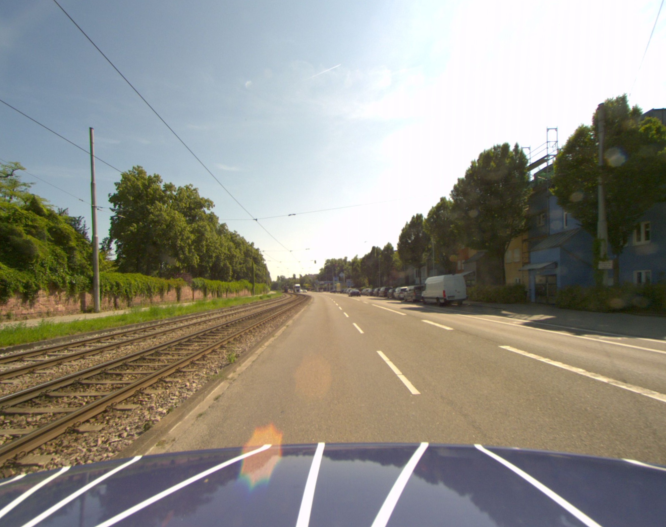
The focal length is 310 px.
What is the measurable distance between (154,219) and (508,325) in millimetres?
36246

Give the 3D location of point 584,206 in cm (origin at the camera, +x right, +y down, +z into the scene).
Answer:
(1333, -296, 1711)

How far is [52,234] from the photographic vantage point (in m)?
16.1

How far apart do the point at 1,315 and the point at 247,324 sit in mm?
10945

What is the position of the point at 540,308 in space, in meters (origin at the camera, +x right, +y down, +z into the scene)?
(13.58, 2.99, 20.38)

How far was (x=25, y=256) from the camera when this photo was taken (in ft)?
46.3

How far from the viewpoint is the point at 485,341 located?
8.63 m

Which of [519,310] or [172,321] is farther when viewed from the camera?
[519,310]

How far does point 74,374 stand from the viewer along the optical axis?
6.22 m

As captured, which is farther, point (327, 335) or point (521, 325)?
point (521, 325)

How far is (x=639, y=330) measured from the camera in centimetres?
1141

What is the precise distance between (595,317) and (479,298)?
503 inches

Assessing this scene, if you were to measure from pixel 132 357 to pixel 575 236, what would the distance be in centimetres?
2486

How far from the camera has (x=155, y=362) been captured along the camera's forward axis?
7343 mm

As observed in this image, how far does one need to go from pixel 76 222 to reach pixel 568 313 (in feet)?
143

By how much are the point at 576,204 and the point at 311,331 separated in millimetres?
17891

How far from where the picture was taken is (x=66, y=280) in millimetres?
16647

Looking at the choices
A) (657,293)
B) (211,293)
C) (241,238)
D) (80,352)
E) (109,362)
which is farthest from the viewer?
(241,238)

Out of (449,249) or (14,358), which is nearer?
(14,358)

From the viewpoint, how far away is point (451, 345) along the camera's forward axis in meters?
8.22

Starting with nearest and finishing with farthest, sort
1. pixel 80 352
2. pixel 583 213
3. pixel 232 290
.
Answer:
1. pixel 80 352
2. pixel 583 213
3. pixel 232 290

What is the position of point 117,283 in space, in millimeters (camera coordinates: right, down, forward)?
(-15267, 1492, 20946)

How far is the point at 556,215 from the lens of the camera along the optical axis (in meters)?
23.2
